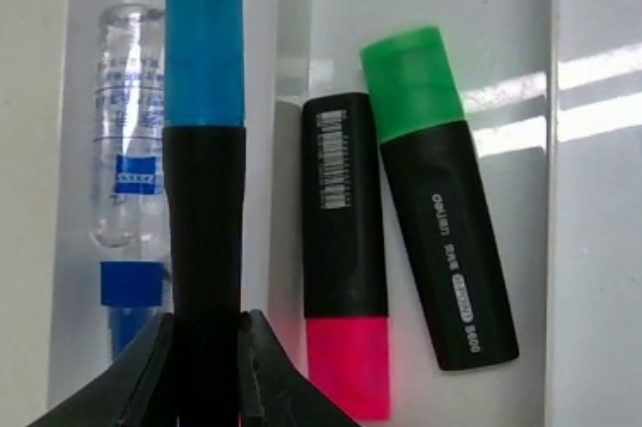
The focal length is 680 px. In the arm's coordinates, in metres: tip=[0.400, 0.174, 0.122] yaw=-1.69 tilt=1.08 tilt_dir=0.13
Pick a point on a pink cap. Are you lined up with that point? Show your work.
Pink cap: pixel (347, 345)
Where the gripper would land if it went straight down: (316, 328)
Error right in the image ≈ 0.010 m
Error up in the image ≈ -0.005 m
Image right, in the arm's axes = (cos(yaw), sin(yaw)) = (cos(-1.69), sin(-1.69)) = (-0.119, -0.993)
Image up, in the arm's axes = (-sin(yaw), cos(yaw)) = (0.993, -0.119)
Move = error right × image right + error up × image up = 0.010 × (-0.119, -0.993) + (-0.005) × (0.993, -0.119) = (-0.006, -0.009) m
Target = tip + move = (0.400, 0.174) + (-0.006, -0.009) = (0.394, 0.165) m
Length of the move = √((-0.006)² + (-0.009)²) = 0.011 m
Lined up (within 0.02 m)? 0.011 < 0.02, so yes
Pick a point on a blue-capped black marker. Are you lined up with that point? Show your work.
Blue-capped black marker: pixel (204, 19)
Where the gripper would land if it went straight down: (316, 328)
Error right in the image ≈ 0.012 m (as if seen from straight overhead; perspective puts the point's pixel left of the landing spot)
Error up in the image ≈ 0.058 m
Image right, in the arm's axes = (cos(yaw), sin(yaw)) = (cos(-1.69), sin(-1.69)) = (-0.119, -0.993)
Image up, in the arm's axes = (-sin(yaw), cos(yaw)) = (0.993, -0.119)
Move = error right × image right + error up × image up = 0.012 × (-0.119, -0.993) + 0.058 × (0.993, -0.119) = (0.056, -0.019) m
Target = tip + move = (0.400, 0.174) + (0.056, -0.019) = (0.456, 0.155) m
Length of the move = √(0.056² + (-0.019)²) = 0.059 m
Lined up (within 0.02 m)? 0.059 ≥ 0.02, so no
